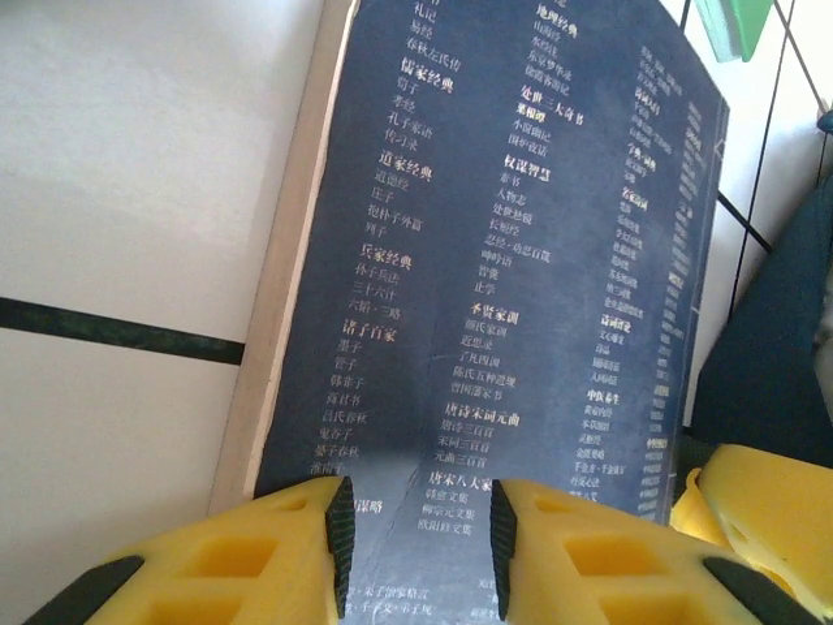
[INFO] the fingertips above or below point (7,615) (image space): above
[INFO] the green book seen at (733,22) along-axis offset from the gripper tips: 0.141 m
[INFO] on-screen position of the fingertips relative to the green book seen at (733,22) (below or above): below
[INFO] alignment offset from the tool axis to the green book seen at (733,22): 0.112 m to the right; 0.085 m up
